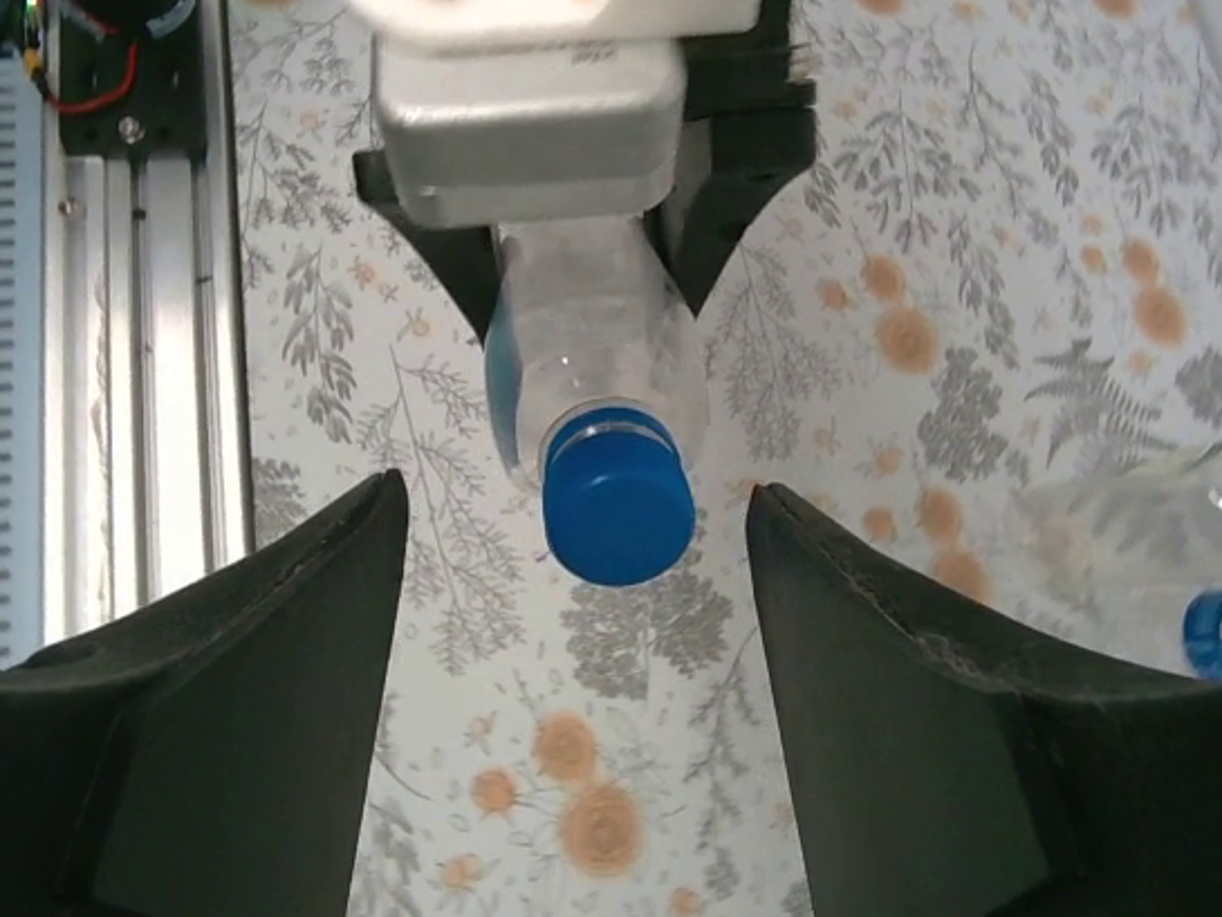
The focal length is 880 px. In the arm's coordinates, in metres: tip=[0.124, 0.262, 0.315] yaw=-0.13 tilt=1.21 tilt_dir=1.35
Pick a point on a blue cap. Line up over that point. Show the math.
Blue cap: pixel (617, 505)
Where the gripper would land: (551, 524)
Error right in the picture ≈ 0.012 m
Error up in the picture ≈ 0.004 m
Picture right, in the arm's axes = (cos(yaw), sin(yaw)) = (cos(-0.13), sin(-0.13)) = (0.992, -0.130)
Picture up, in the arm's axes = (-sin(yaw), cos(yaw)) = (0.130, 0.992)
Move = error right × picture right + error up × picture up = 0.012 × (0.992, -0.130) + 0.004 × (0.130, 0.992) = (0.012, 0.002) m
New position = tip + move = (0.124, 0.262) + (0.012, 0.002) = (0.136, 0.264) m
Length of the move = √(0.012² + 0.002²) = 0.012 m
Already lined up (within 0.02 m)? 0.012 < 0.02, so yes
